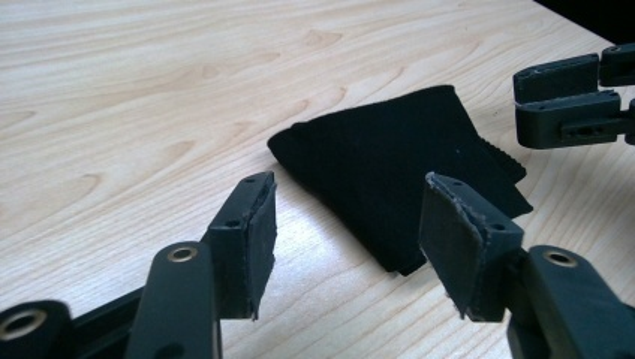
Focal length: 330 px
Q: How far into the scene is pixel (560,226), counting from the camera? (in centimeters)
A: The camera is 19.5 centimeters from pixel (560,226).
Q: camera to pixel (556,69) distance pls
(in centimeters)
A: It's 18.3 centimeters away.
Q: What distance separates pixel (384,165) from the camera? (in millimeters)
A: 160 millimeters, roughly.
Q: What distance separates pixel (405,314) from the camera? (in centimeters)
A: About 14.9 centimeters.
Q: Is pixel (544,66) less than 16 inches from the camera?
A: yes
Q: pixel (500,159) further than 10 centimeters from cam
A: yes
